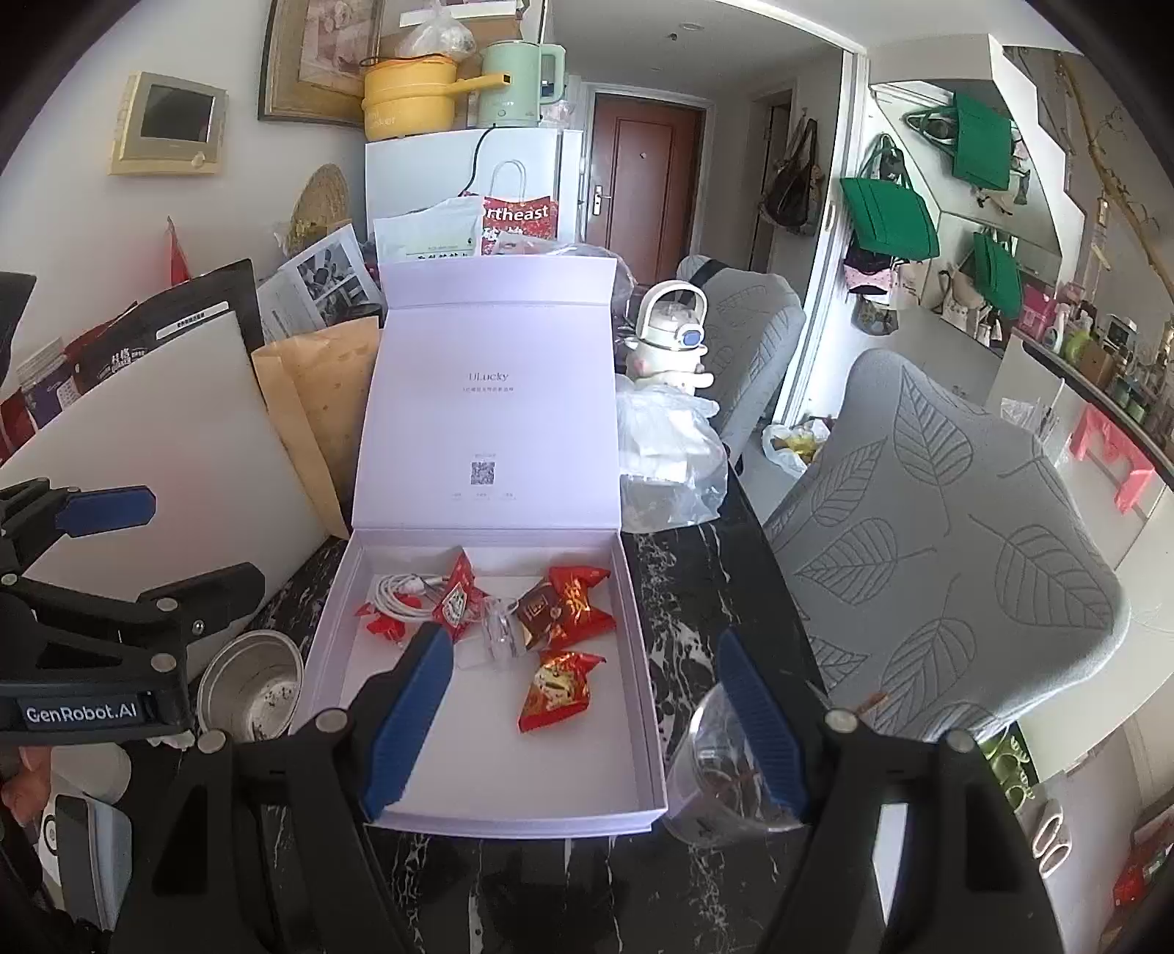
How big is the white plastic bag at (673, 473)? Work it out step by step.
True size ≈ 13.9 cm
Endpoints: (670, 387), (675, 527)
Apparent size = √((675 − 670)² + (527 − 387)²) = 140 px
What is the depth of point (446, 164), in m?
0.76
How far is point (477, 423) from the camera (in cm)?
36.8
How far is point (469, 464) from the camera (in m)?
0.36
